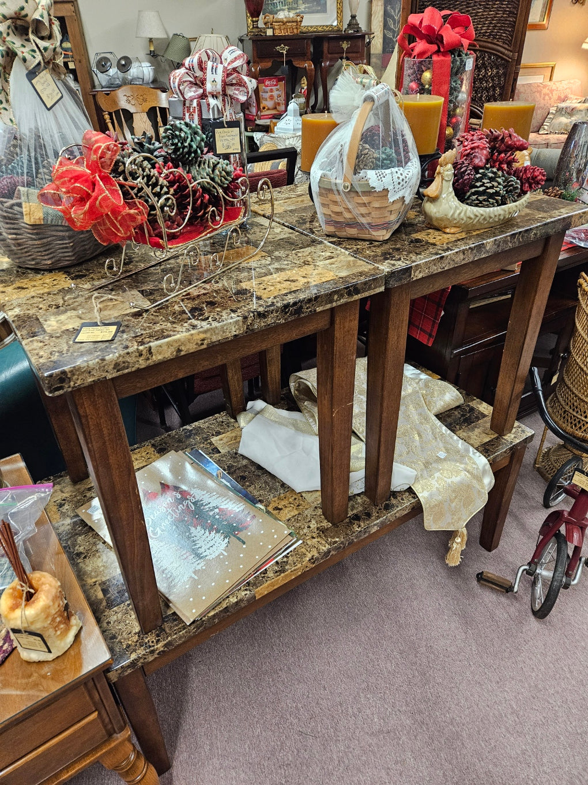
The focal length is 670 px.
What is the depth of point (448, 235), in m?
1.576
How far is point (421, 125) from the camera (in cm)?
165.9
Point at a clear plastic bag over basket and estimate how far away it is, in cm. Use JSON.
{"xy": [367, 170], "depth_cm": 144.0}
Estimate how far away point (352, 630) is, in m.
2.087
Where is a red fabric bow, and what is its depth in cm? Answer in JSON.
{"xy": [93, 192], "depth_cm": 123.2}
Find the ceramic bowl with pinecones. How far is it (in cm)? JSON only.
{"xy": [481, 181], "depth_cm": 155.0}
